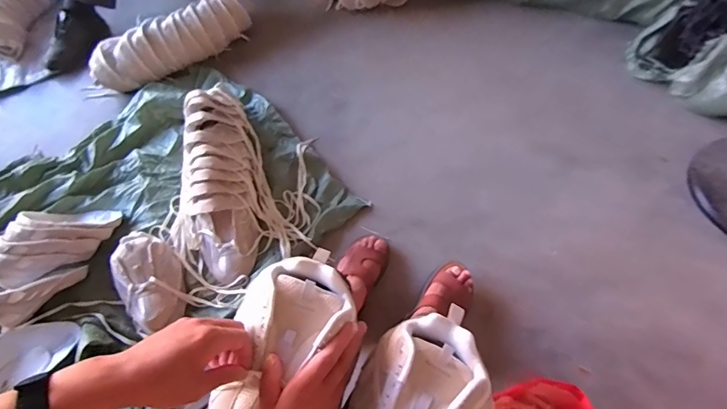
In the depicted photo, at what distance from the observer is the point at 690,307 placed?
39.09 inches

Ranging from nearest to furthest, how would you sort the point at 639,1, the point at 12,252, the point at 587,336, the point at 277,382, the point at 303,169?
the point at 277,382 → the point at 12,252 → the point at 587,336 → the point at 303,169 → the point at 639,1

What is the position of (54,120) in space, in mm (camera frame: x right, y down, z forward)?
(-941, -255, 1195)

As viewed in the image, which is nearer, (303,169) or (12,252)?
(12,252)

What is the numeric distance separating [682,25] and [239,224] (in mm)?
1457

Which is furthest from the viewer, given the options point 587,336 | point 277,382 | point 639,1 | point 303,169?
point 639,1

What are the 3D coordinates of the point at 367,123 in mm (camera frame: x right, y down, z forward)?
(9, -255, 1316)

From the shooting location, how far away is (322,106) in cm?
132.8

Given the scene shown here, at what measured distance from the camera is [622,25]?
1569 millimetres

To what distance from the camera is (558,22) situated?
5.149 ft

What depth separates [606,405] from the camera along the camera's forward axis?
2.985ft

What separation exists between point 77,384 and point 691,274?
4.029 feet

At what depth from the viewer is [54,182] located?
101.5 cm

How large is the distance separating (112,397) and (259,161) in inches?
33.90

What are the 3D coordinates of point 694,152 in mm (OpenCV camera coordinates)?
(968, -149, 1292)

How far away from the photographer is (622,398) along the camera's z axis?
0.931 m

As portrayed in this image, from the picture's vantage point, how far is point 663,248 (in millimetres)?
1055

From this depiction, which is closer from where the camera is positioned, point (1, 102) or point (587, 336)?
point (587, 336)

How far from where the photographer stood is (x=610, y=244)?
107.1 centimetres

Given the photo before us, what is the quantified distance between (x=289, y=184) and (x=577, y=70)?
1.072m

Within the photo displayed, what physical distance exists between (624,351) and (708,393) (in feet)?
0.567

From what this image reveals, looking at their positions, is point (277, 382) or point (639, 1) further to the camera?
point (639, 1)

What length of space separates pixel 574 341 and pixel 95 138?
4.413 feet
